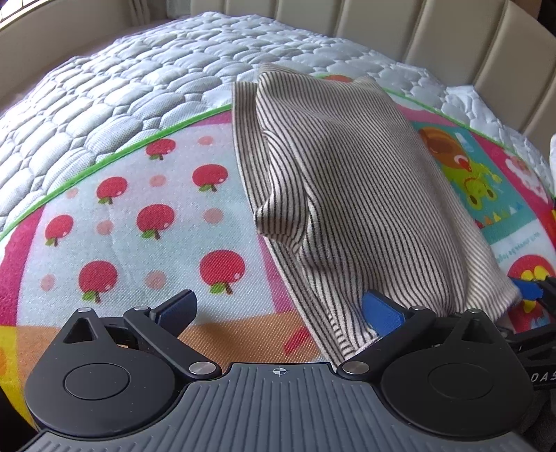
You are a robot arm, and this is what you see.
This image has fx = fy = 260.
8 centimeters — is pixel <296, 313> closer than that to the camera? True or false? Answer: False
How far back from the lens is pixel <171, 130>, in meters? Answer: Roughly 0.24 meters.
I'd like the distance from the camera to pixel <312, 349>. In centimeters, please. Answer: Maybe 15 centimeters.
